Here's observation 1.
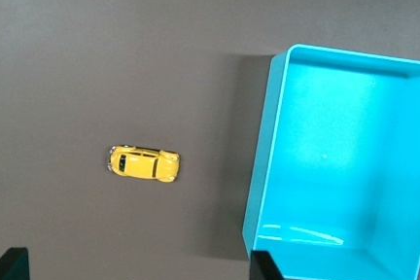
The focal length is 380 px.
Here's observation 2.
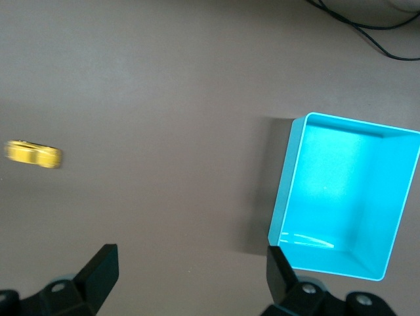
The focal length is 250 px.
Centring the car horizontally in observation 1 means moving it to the right.
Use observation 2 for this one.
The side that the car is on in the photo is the left.
